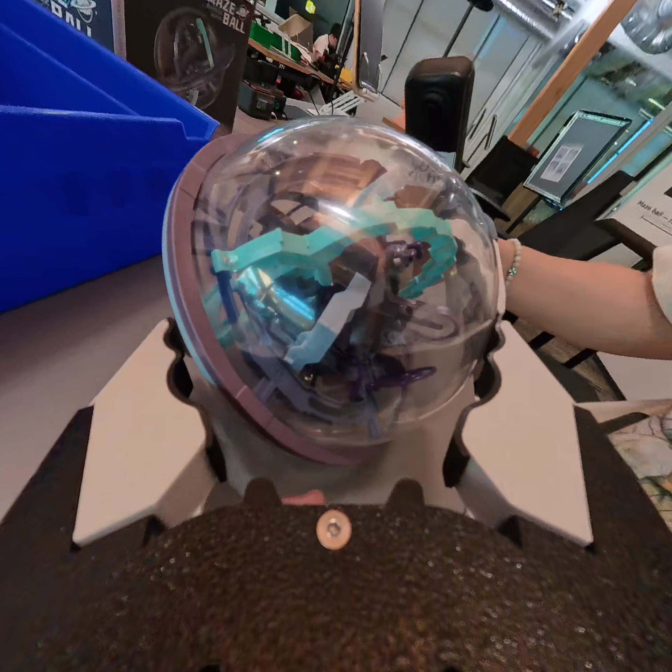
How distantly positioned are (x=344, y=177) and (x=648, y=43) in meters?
5.557

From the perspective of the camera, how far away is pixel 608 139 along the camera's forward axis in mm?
1109

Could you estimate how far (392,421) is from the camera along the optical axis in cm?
11.2

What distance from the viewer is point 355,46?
0.848m

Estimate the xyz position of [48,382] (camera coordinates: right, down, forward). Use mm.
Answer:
(-144, 23, 141)

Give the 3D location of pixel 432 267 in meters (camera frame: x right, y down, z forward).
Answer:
(0.035, -0.025, 0.102)

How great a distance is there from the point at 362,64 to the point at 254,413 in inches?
47.48

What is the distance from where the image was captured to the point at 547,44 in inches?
191.75

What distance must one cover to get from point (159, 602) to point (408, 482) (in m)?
0.047

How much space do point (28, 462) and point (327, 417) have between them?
0.426 feet

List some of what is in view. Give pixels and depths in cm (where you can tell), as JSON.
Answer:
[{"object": "teal track", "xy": [291, 247], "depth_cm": 9.1}, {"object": "maze ball", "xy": [329, 287], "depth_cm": 9.3}, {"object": "blue bin", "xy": [79, 181], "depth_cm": 13.9}, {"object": "bead bracelet", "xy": [516, 259]}, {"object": "counter", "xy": [72, 349], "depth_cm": 15.5}]

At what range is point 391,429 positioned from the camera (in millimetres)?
115

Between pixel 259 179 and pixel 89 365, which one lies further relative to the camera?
pixel 89 365

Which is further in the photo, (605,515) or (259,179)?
(259,179)

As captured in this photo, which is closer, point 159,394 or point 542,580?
point 542,580

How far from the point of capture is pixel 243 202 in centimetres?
10.1

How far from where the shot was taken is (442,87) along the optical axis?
0.189m

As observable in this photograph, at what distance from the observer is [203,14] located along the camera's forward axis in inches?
12.41
